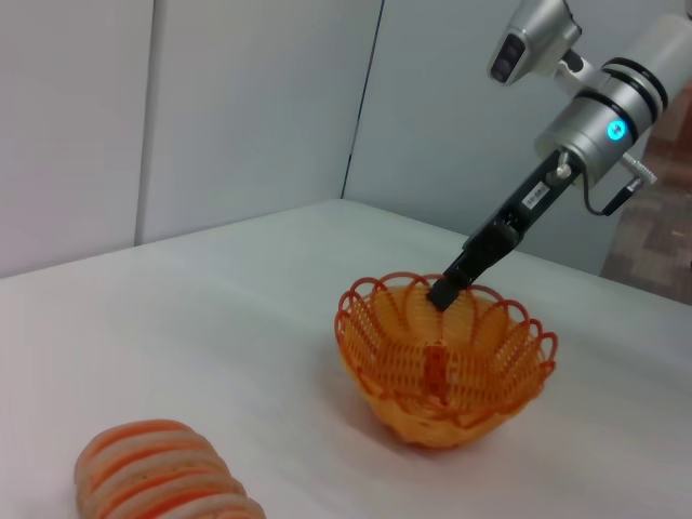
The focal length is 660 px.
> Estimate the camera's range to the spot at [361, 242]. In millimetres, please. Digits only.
745
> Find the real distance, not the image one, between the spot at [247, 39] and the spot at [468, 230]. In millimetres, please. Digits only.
401
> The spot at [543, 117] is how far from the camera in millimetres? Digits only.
813
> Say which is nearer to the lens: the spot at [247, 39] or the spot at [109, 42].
spot at [109, 42]
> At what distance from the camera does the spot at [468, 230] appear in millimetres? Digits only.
882
